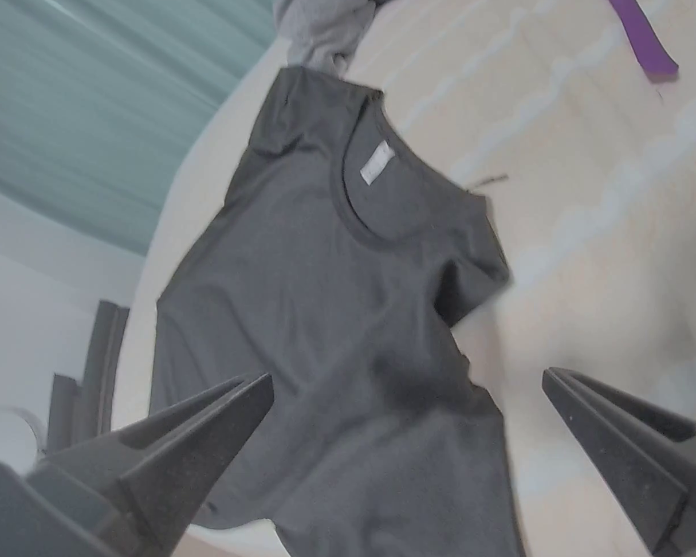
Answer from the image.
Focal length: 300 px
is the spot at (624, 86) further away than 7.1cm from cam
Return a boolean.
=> true
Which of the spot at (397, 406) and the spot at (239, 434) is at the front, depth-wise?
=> the spot at (239, 434)
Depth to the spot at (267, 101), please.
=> 34.5cm
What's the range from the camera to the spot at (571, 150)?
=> 10.9cm
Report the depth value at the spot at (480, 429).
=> 10.7cm
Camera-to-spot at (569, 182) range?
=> 10.8cm
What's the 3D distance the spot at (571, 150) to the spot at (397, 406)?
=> 15.1cm
